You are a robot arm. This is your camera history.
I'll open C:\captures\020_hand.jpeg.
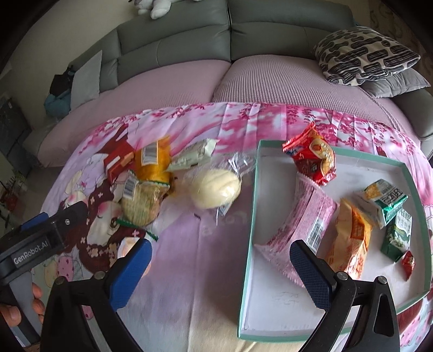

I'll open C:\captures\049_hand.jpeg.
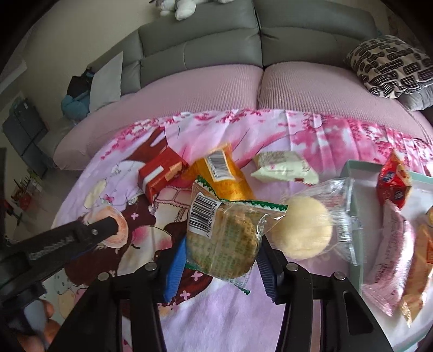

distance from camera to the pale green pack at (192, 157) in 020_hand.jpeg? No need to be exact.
Somewhere near 191 millimeters.
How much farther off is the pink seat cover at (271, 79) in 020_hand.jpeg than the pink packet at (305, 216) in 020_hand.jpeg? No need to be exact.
My estimate is 248 millimeters.
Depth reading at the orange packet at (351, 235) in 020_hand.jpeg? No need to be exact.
Close to 118 millimeters.
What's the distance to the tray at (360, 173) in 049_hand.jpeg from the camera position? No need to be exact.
Close to 155 millimeters.
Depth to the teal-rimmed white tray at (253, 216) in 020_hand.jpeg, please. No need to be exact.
Estimated at 162 millimeters.
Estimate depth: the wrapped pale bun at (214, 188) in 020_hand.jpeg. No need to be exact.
Around 165 millimeters.
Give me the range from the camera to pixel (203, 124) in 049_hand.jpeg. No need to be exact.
That's 297 millimeters.
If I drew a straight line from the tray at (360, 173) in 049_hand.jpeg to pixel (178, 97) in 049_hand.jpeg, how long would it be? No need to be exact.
It's about 515 millimeters.
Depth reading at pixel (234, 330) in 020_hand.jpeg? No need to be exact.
About 123 millimeters from the camera.
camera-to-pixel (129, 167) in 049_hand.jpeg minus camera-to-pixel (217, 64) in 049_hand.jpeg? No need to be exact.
Around -412 millimeters, I think.
